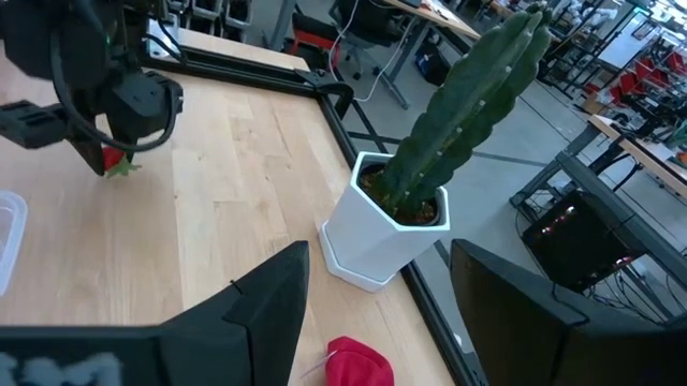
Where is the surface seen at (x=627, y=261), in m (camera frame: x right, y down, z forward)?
(1.546, 0.360, 1.880)

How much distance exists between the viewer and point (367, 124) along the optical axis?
8.954 feet

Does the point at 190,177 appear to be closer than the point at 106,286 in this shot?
No

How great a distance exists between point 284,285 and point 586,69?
589.1 centimetres

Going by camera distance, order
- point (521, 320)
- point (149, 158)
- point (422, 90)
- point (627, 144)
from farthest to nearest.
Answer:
point (422, 90), point (627, 144), point (149, 158), point (521, 320)

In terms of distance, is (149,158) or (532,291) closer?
(532,291)

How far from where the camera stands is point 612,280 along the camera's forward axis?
7.623 feet

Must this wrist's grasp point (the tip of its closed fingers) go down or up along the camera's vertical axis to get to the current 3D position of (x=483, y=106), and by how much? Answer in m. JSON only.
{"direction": "up", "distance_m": 0.101}

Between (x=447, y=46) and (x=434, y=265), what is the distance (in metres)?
2.93

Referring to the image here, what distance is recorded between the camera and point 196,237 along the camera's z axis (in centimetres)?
41.7

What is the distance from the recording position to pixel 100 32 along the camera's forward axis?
0.26m

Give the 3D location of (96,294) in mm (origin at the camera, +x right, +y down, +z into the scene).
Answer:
(-239, 95, 330)

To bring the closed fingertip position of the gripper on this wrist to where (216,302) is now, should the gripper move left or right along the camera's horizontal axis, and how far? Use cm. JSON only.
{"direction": "left", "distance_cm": 3.5}

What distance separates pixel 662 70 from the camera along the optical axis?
3944 millimetres

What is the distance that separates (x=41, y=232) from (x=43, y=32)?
0.21 m

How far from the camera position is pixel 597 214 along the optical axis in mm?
2037

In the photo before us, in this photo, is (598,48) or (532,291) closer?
(532,291)

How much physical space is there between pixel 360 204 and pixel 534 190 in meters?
2.69

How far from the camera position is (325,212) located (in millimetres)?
541

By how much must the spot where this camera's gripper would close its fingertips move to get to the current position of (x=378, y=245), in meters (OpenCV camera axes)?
(0.028, 0.038, 0.289)

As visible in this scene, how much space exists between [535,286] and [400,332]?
40.8 cm

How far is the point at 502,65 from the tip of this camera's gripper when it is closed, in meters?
0.27

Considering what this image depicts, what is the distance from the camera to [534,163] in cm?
359.9

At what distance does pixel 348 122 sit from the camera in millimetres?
2645

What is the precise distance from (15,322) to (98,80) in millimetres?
215

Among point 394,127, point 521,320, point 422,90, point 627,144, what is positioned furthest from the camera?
point 422,90

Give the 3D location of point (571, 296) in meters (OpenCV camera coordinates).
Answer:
(0.044, 0.020, 0.067)
